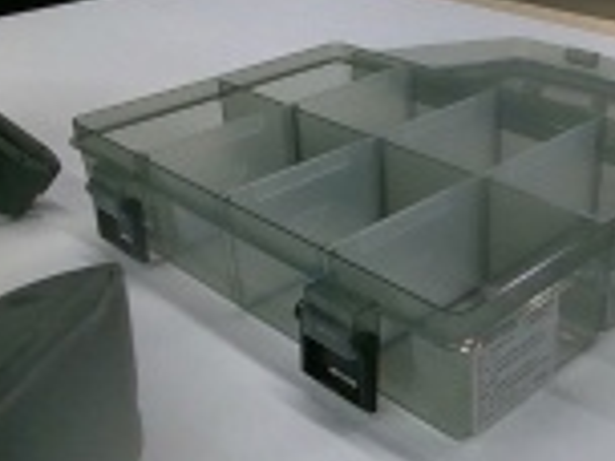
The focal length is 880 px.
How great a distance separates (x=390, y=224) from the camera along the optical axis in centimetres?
24.2

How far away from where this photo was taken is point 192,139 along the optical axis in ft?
1.034

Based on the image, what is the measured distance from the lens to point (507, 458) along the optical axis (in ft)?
0.704

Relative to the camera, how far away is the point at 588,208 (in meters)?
0.301

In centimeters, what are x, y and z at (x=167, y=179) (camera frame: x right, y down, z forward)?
(-4.2, -1.6, 28.5)

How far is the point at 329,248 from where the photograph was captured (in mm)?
229

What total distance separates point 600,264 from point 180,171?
15.1 centimetres

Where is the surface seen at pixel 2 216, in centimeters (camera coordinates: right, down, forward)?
(-11.4, -0.5, 36.3)

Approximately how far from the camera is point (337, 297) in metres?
0.227

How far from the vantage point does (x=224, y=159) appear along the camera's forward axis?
0.322 m

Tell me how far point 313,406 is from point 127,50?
0.363 metres

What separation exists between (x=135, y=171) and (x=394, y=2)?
1.194ft

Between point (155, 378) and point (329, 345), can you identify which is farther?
point (155, 378)

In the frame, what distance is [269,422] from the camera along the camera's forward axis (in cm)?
23.8

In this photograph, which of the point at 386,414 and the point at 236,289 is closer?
the point at 386,414

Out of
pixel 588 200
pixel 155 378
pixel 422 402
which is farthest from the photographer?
pixel 588 200

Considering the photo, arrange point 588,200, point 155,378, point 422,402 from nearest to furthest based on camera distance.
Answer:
point 422,402 < point 155,378 < point 588,200

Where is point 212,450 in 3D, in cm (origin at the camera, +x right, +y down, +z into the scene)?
(-2.3, 5.6, 23.0)

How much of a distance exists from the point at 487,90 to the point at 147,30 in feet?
1.050

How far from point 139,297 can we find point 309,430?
0.092 meters

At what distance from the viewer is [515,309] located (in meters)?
0.210

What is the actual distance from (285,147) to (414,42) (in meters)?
0.226

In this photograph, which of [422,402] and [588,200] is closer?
[422,402]
